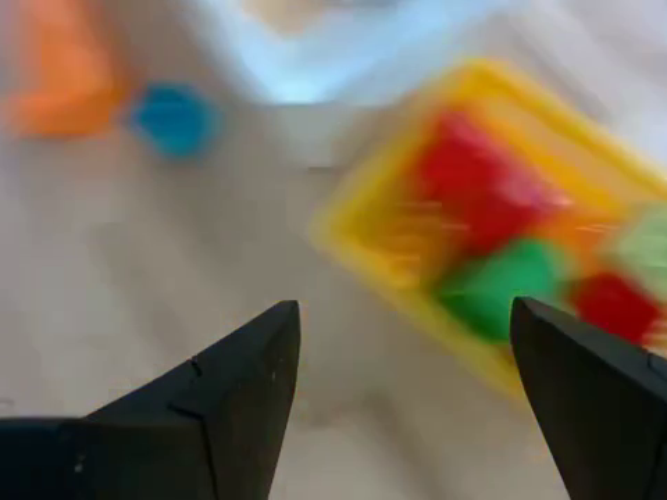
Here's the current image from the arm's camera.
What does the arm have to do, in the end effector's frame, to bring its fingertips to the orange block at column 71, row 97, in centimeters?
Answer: It's 16.6 centimeters to the left, 4.7 centimeters up and 14.7 centimeters forward.
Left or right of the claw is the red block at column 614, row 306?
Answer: That's right.
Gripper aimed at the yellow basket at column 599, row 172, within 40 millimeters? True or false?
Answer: false
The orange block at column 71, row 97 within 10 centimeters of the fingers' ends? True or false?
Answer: false
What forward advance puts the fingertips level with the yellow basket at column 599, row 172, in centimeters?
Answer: 11.6 centimeters in the pointing direction.
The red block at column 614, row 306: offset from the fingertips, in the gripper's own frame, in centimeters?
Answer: In gripper coordinates, the offset from the fingertips to the red block at column 614, row 306 is 9.0 centimeters to the right, 3.3 centimeters down and 7.1 centimeters forward.
